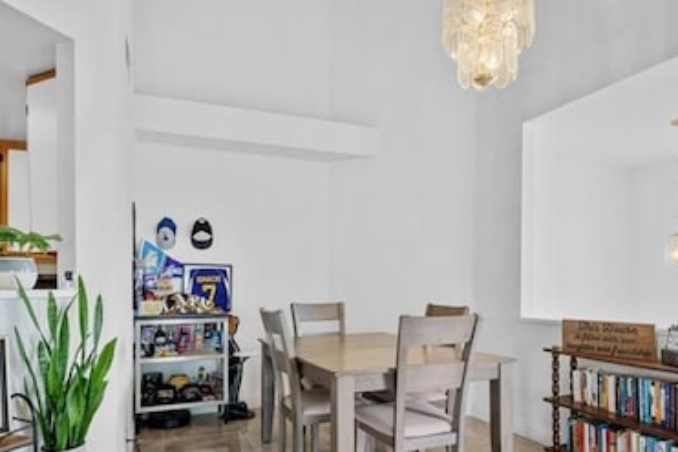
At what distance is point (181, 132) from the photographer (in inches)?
164

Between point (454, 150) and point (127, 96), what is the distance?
8.73ft

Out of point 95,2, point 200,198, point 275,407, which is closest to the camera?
point 95,2

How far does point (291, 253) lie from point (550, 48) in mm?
2646

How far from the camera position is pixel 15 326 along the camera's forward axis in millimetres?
2010

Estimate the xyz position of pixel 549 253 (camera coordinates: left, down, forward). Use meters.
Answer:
(-1.92, 0.27, 4.86)

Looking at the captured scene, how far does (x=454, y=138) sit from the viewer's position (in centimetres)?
466

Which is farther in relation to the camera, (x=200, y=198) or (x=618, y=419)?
(x=200, y=198)

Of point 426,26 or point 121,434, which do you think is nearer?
point 121,434

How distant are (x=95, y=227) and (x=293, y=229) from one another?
2656mm

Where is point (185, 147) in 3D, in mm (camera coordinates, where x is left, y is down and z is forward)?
(1296, -643, 4556)

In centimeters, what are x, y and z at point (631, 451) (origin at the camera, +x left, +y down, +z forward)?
(-154, 119, 269)

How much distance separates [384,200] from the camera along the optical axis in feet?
16.0

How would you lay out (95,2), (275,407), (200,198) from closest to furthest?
(95,2)
(275,407)
(200,198)

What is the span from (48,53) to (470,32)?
1964 mm

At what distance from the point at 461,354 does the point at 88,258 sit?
1.91m

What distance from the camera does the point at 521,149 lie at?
4.11 metres

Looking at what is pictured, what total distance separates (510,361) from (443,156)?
2331 mm

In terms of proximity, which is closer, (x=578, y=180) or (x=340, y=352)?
(x=340, y=352)

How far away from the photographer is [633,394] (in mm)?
2770

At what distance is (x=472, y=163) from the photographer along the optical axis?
181 inches

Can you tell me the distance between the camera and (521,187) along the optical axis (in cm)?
408

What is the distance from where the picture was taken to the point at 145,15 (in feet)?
14.9
